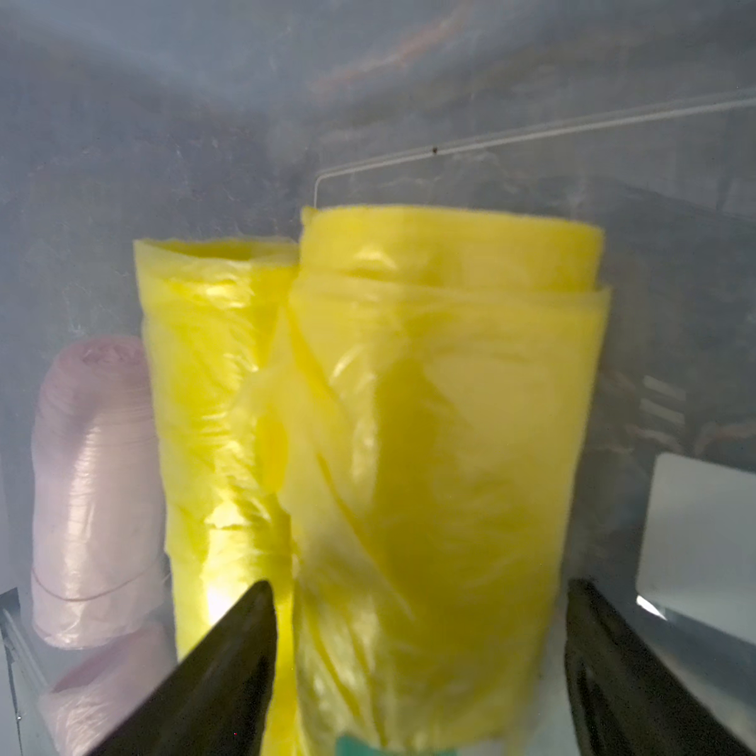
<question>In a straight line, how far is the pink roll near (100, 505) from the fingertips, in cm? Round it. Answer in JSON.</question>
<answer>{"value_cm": 15}</answer>
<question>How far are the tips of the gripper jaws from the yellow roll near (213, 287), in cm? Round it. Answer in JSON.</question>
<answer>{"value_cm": 8}</answer>
